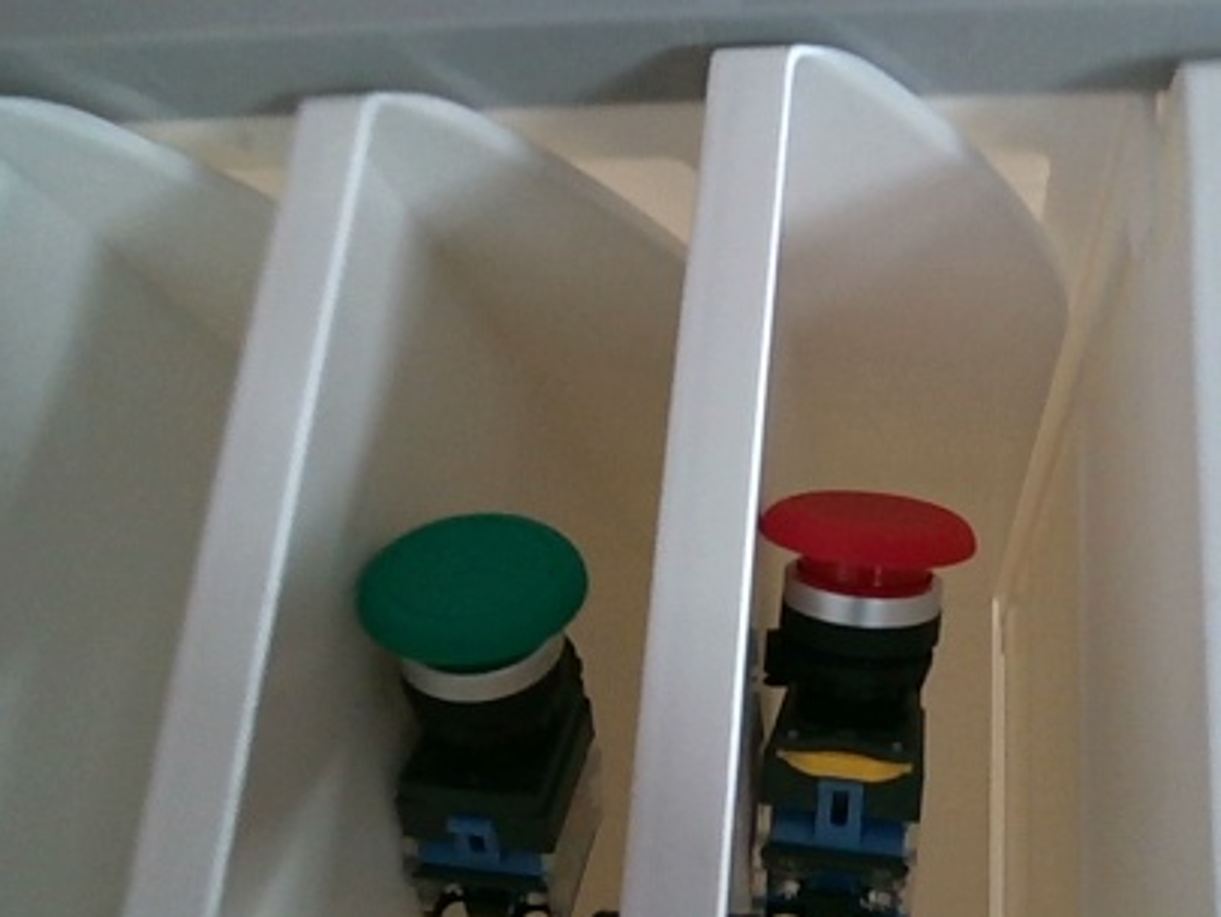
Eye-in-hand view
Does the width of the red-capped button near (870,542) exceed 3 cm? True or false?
False

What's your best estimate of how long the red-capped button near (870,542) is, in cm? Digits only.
3.4

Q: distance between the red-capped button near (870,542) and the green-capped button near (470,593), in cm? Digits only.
6.8

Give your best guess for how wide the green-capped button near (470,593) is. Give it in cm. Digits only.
3.7

